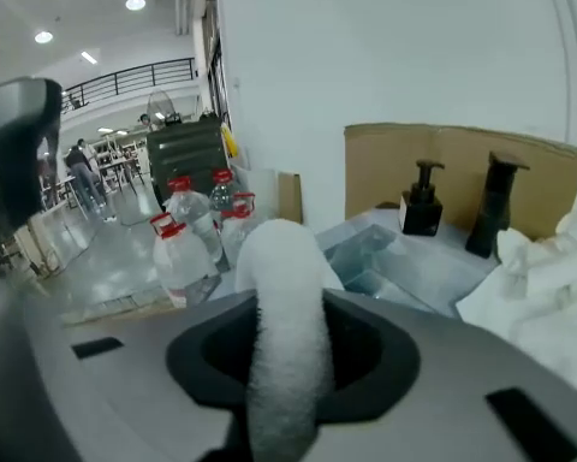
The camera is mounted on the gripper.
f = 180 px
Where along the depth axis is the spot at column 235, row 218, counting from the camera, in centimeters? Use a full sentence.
The distance from the camera to the spot at column 235, row 218 is 77.9 centimeters.
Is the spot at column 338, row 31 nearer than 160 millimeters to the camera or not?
no
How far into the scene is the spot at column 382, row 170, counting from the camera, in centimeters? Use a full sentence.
The camera is separated from the spot at column 382, row 170 by 45.3 centimeters.
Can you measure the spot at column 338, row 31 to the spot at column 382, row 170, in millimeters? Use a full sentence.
The 3D distance between the spot at column 338, row 31 and the spot at column 382, row 170 comes to 481 millimeters.
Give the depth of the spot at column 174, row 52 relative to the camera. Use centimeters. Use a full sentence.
Looking through the camera, the spot at column 174, row 52 is about 313.3 centimeters away.
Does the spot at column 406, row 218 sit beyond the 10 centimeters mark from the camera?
yes
